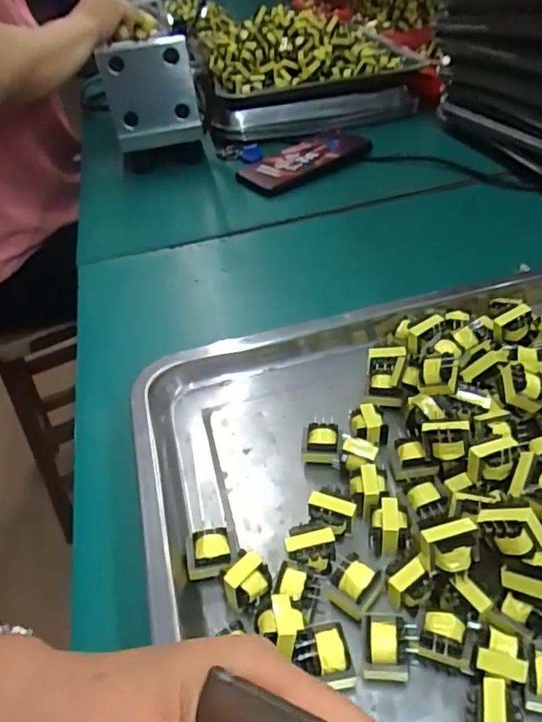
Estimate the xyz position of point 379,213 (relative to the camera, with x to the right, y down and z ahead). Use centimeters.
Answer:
(11.2, -15.2, 58.0)

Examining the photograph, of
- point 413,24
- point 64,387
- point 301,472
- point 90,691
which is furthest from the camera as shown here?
point 64,387

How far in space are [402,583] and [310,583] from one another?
4.2 cm

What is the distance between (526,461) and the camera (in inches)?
10.92

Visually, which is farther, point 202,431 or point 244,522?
point 202,431

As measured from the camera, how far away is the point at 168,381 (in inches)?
15.00

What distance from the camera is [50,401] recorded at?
146.2 cm

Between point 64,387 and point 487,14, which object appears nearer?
point 487,14

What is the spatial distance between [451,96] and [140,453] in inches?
22.39

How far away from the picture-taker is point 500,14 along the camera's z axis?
52.6cm

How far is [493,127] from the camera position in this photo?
0.60 m

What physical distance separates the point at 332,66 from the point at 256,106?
0.416 ft

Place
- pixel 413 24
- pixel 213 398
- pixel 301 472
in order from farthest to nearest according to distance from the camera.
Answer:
pixel 413 24, pixel 213 398, pixel 301 472

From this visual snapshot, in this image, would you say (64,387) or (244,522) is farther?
(64,387)

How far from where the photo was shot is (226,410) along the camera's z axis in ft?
1.24

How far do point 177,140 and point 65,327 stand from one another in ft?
1.31

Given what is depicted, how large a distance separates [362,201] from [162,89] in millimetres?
272

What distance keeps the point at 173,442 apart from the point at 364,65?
602 millimetres

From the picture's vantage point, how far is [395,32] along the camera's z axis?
0.99 meters

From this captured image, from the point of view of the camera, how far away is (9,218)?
841 millimetres

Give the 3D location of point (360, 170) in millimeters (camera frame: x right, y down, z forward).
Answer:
(102, -217, 634)

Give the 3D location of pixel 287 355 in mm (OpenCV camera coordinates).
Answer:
(12, -4, 403)

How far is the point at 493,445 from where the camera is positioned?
0.29 metres
